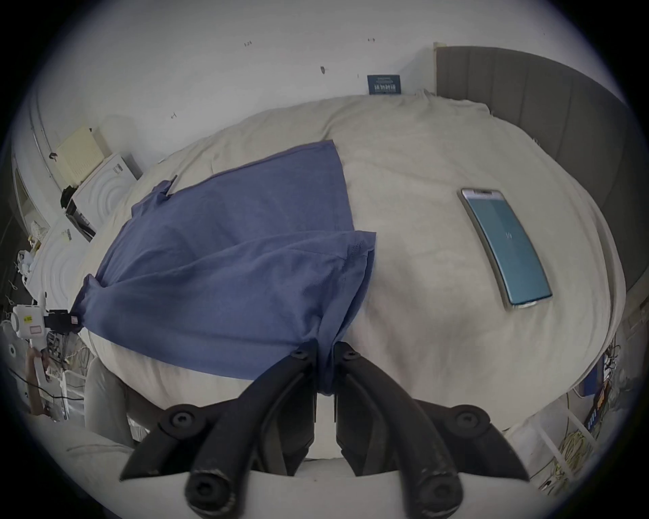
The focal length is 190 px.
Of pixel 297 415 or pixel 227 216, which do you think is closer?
pixel 297 415

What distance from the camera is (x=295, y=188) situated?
0.818 feet

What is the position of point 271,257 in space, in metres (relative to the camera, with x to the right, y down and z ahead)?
(-0.049, -0.002, 0.173)

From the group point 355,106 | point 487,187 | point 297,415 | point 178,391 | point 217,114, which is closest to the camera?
point 297,415

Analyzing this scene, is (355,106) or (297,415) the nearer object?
(297,415)

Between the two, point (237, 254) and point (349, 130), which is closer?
point (237, 254)

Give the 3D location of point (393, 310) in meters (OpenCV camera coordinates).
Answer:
(0.056, 0.041, 0.146)

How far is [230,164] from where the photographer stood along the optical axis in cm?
37.0

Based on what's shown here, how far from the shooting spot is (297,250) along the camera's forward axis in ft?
0.555

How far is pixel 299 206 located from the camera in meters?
0.228

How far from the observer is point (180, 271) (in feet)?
0.620

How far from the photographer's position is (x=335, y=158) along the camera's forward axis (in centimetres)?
28.4

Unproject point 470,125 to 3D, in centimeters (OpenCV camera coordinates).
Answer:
(34.8, -31.9, 29.4)

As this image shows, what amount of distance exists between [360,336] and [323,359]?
0.173 feet

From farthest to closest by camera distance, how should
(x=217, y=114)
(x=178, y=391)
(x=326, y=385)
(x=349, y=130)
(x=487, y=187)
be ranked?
(x=217, y=114), (x=349, y=130), (x=487, y=187), (x=178, y=391), (x=326, y=385)

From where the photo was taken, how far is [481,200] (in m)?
0.183

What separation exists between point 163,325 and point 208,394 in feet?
0.318

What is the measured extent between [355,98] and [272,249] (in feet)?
2.827

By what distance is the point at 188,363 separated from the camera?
14.0 centimetres

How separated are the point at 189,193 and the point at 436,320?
0.464m

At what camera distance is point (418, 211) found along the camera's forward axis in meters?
0.200

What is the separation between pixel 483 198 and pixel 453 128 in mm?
254

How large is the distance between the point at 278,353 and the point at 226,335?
0.055m
